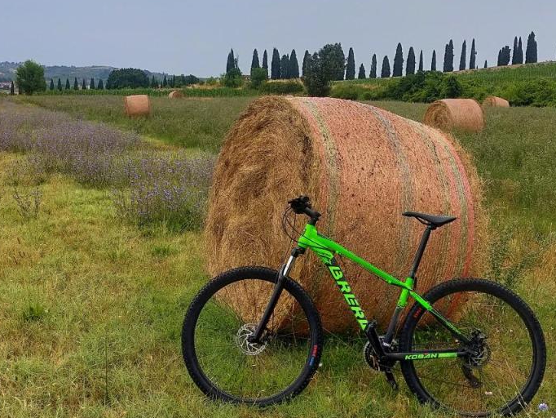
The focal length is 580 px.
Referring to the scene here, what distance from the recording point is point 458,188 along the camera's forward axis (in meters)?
4.67

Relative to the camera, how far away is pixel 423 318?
3.91 metres

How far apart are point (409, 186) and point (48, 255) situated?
443 cm

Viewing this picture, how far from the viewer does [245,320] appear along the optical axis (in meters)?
4.89

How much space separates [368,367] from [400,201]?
125 cm

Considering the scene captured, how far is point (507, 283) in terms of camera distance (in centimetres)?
554

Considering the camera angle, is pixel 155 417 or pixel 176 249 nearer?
pixel 155 417

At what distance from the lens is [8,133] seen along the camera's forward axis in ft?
51.1

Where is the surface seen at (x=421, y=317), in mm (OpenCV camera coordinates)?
(949, 711, 3865)

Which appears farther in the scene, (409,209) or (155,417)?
(409,209)

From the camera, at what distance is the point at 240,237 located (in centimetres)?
524

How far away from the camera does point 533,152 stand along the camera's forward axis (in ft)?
41.4

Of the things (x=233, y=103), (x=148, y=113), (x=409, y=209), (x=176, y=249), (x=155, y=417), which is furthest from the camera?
(x=233, y=103)

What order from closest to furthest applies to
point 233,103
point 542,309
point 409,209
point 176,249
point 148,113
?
point 409,209 → point 542,309 → point 176,249 → point 148,113 → point 233,103

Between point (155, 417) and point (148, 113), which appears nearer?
point (155, 417)

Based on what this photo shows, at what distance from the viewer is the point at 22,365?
4246 mm

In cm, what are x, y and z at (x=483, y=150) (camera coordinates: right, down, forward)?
(481, -137, 1337)

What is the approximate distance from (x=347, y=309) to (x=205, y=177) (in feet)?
19.5

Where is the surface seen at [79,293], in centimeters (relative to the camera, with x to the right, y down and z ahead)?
(-192, 81, 566)

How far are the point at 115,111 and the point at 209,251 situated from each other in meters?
25.7

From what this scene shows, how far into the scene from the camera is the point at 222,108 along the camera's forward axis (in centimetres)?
2900

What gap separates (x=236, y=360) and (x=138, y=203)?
4.56m

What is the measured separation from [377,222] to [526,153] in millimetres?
9565
